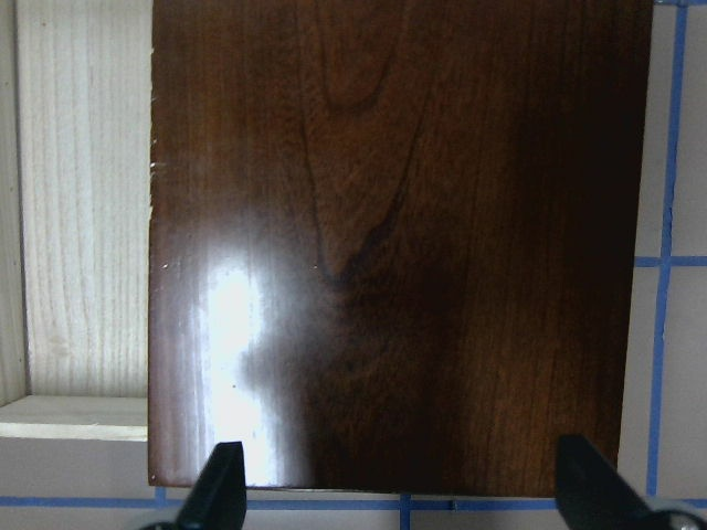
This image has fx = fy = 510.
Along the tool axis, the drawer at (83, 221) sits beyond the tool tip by 30.7 centimetres.
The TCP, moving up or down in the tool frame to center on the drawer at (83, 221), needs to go 6.6 centimetres up.
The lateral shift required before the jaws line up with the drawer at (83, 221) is 25.8 centimetres left.
